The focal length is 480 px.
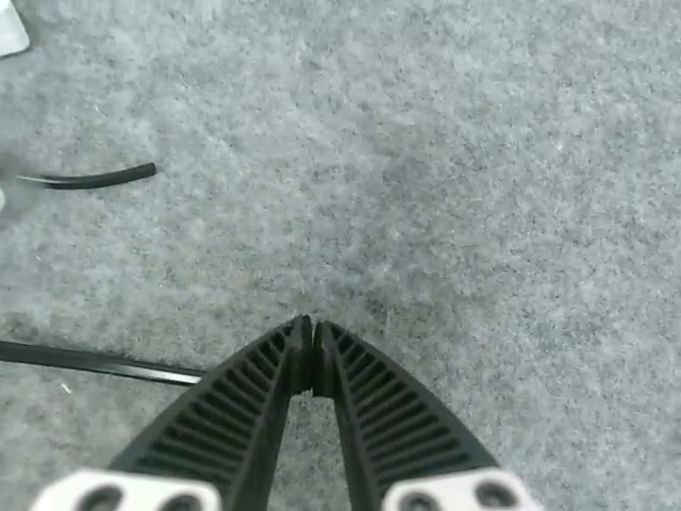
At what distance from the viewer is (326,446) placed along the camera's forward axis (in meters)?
0.16

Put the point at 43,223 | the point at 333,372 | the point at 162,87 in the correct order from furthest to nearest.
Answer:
1. the point at 162,87
2. the point at 43,223
3. the point at 333,372

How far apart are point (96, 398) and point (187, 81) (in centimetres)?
11.2

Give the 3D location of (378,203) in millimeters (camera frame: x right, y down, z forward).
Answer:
(10, -20, 184)

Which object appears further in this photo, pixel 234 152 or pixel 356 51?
pixel 356 51

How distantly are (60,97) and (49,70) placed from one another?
0.01 m

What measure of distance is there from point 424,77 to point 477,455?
0.538 ft

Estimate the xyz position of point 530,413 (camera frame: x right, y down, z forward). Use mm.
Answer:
(66, 59, 179)

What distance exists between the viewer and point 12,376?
0.14m

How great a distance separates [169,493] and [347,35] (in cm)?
18.1

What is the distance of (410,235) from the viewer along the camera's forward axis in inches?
7.25

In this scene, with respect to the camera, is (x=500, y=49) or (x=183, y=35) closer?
(x=183, y=35)

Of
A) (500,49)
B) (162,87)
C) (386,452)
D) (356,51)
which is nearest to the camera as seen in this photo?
(386,452)

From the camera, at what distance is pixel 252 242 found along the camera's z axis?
16.8cm

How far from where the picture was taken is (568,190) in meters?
0.21

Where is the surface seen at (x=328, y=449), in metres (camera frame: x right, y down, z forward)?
(-0.008, 0.063, 0.157)

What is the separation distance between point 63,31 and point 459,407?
0.19 metres

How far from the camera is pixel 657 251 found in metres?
0.21

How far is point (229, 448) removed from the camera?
3.40 inches

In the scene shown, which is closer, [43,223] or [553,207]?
[43,223]

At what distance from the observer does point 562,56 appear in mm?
229

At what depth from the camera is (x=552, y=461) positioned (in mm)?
177

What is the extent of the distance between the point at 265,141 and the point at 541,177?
0.388 ft
